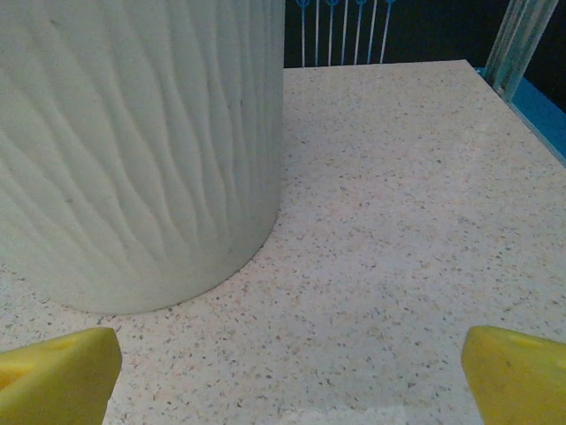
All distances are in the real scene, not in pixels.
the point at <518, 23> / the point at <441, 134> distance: 9in
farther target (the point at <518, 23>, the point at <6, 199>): the point at <518, 23>
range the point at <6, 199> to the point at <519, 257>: 12in
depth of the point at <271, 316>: 9in
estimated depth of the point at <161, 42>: 5in
